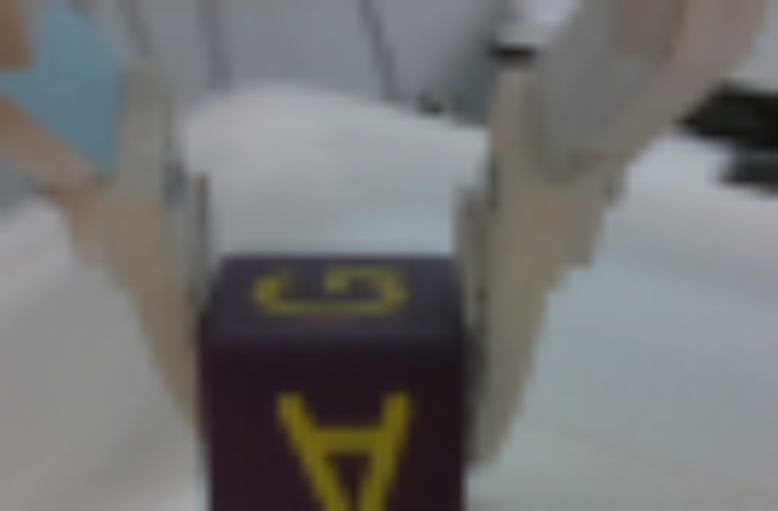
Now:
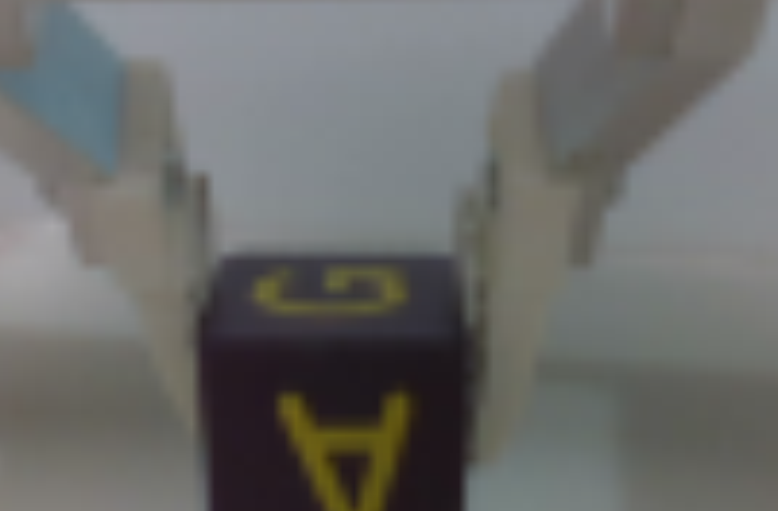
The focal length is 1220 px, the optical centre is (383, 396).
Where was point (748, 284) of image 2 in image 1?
out of view
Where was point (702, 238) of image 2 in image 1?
out of view
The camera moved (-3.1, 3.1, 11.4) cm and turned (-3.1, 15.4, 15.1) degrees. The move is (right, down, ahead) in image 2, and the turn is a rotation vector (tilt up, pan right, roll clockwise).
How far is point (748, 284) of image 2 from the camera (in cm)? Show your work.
In image 1: out of view, so can't triangulate
Depth ≈ 28.7 cm
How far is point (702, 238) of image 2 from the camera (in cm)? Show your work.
In image 1: out of view, so can't triangulate
Depth ≈ 30.0 cm
